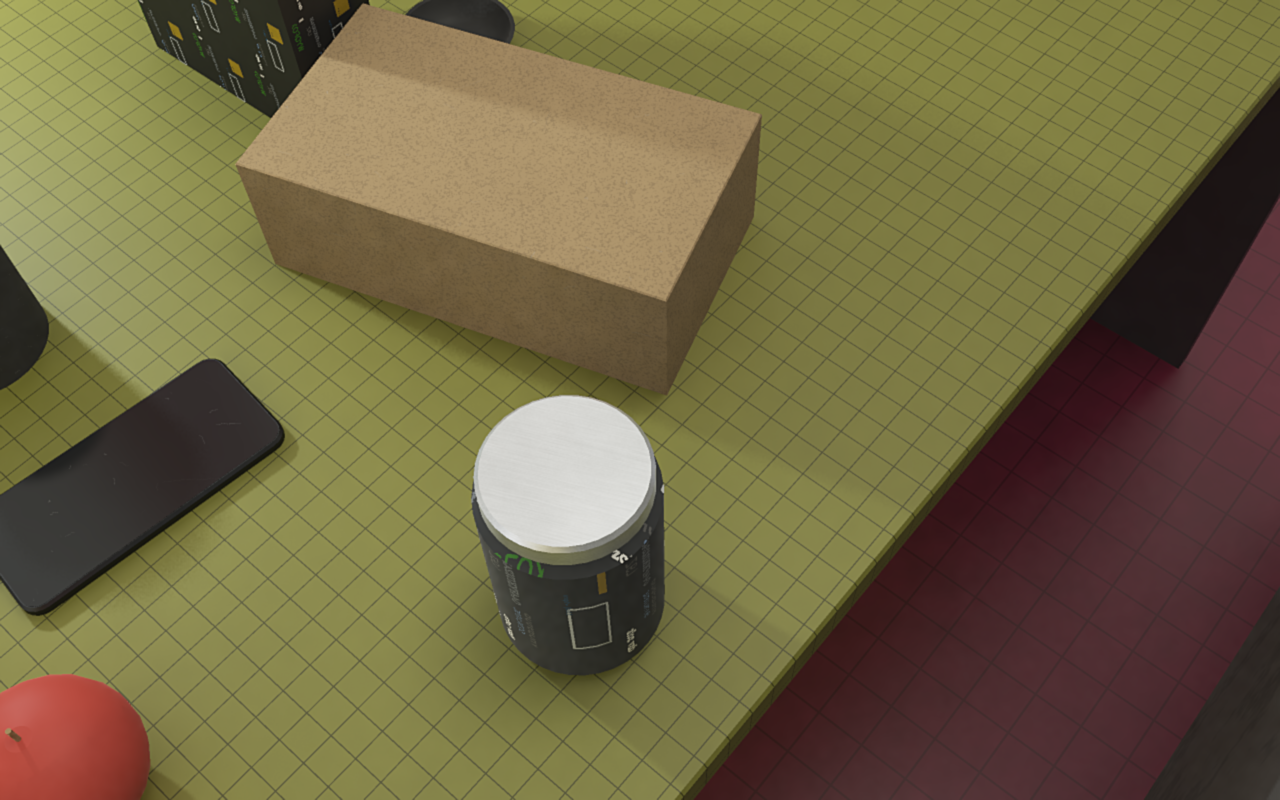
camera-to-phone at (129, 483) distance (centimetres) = 69.1
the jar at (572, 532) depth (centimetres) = 52.9
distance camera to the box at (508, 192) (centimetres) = 69.4
